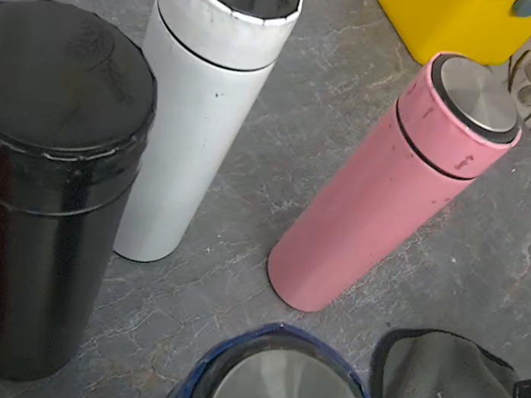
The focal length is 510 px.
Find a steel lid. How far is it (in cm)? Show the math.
Pixel: (471, 88)
Opposite edges: (436, 62), (517, 128)
Span in the image = √((517 − 436)² + (128 − 62)²) = 104 px
Real span ≈ 5.4 cm
Distance from the camera = focal length × real span ÷ span in the image = 510 × 5.4 ÷ 104 = 26.5 cm
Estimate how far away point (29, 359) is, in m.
0.274
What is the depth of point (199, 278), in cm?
39.0
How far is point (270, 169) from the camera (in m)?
0.480
